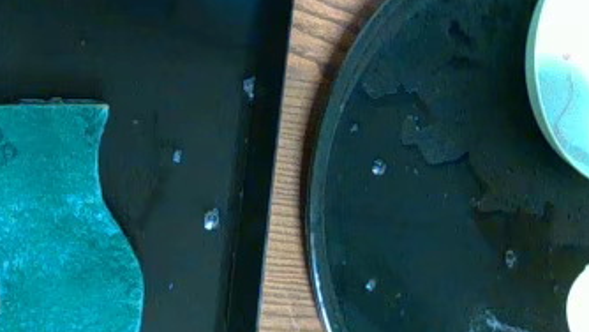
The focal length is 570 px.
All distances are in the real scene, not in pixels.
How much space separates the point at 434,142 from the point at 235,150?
13.3 cm

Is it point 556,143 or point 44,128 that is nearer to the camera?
point 44,128

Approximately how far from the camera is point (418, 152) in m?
0.365

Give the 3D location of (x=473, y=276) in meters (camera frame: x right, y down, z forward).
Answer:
(0.115, 0.071, 0.379)

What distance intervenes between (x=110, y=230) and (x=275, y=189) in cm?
9.6

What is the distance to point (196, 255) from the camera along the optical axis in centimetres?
30.3

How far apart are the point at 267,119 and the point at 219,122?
0.026 m

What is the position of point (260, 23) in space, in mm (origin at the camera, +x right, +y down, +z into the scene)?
(-20, -80, 324)

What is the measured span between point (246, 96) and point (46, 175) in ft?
0.376

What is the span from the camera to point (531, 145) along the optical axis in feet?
1.334

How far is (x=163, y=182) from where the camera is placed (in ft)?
0.974

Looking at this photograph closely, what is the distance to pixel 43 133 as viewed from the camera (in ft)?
0.884

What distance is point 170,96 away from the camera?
301mm

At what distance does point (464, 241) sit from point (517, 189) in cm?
5.6

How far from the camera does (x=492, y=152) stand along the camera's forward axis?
0.392 m

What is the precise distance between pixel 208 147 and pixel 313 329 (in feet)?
0.403

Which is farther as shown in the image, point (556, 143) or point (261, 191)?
point (556, 143)

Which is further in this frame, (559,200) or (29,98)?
(559,200)

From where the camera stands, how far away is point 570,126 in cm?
40.7

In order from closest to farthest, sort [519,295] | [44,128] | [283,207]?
[44,128], [283,207], [519,295]

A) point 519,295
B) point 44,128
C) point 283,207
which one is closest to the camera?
point 44,128

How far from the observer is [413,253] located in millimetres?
360

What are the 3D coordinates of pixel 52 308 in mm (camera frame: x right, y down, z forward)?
(-118, 69, 267)
